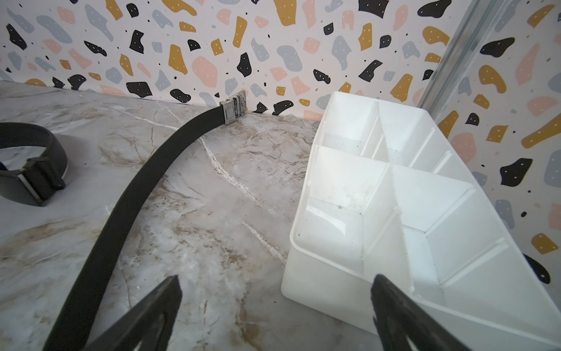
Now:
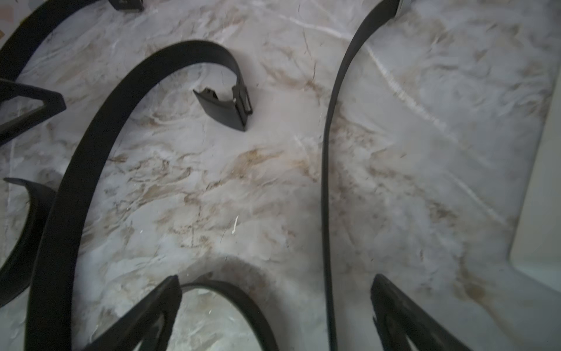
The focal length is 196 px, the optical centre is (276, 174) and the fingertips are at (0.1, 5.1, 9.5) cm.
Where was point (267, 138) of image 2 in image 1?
[70, 211]
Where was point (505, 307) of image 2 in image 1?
[274, 341]
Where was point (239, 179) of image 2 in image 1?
[1, 261]
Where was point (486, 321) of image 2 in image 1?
out of view
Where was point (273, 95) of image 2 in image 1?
[99, 172]
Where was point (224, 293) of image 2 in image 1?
out of view
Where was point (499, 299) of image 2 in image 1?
[270, 334]
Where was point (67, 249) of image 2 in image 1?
out of view
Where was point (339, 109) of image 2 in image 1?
[163, 181]
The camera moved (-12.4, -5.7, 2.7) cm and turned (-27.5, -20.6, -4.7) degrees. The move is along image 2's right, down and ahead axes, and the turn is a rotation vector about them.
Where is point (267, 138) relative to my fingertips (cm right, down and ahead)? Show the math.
Same point in image 1: (70, 211)
Lens distortion: small
With the camera's turn undone = (70, 211) rotated by (27.5, 20.6, 4.7) degrees = (178, 105)
Shift in x = 178 - 267 = -89 px
Pixels from centre = 178 - 276 = -98 px
Depth = (focal length * move right - pixels from centre * move ahead) / shift = (196 * (-12.4) - (-98) * 2.7) / (-89) = (-2430.4 - (-264.6)) / (-89) = -2165.8 / (-89) = 24.3 cm
Right of the camera ~ -1.1 cm
Down from the camera ~ -4.1 cm
Offset = (right, down, depth) - fingertips = (-1.1, -4.1, 24.3) - (0.1, 5.1, 9.5) = (-1.2, -9.2, 14.8) cm
Would the fingertips close on that exact spot? no
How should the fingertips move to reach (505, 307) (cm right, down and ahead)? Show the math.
Same point in image 1: (274, 341)
Lens distortion: small
With the camera's turn undone = (274, 341) rotated by (27.5, 20.6, 4.7) degrees = (332, 224)
Shift in x = 332 - 505 = -173 px
Pixels from centre = 332 - 276 = 56 px
Depth = (focal length * move right - pixels from centre * move ahead) / shift = (196 * (-12.4) - 56 * 2.7) / (-173) = (-2430.4 - 151.2) / (-173) = -2581.6 / (-173) = 14.9 cm
Right of the camera ~ 17.5 cm
Down from the camera ~ 9.5 cm
Offset = (right, down, depth) - fingertips = (17.5, 9.5, 14.9) - (0.1, 5.1, 9.5) = (17.4, 4.4, 5.4) cm
Would the fingertips close on that exact spot? no
